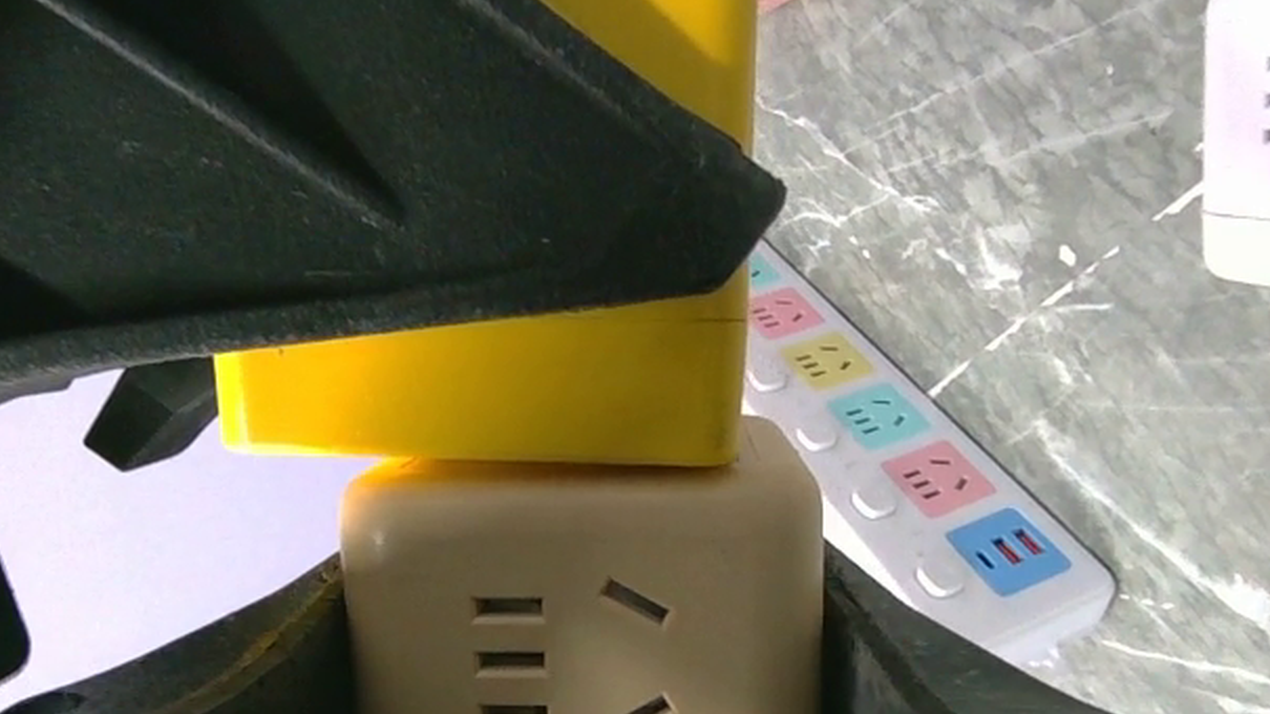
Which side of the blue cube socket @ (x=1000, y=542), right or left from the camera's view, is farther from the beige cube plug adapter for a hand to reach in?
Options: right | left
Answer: right
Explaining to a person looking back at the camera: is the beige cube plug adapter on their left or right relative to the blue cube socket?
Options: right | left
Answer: right
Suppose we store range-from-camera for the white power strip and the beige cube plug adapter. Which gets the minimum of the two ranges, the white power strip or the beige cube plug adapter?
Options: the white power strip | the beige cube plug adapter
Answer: the beige cube plug adapter
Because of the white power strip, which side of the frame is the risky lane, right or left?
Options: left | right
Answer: right
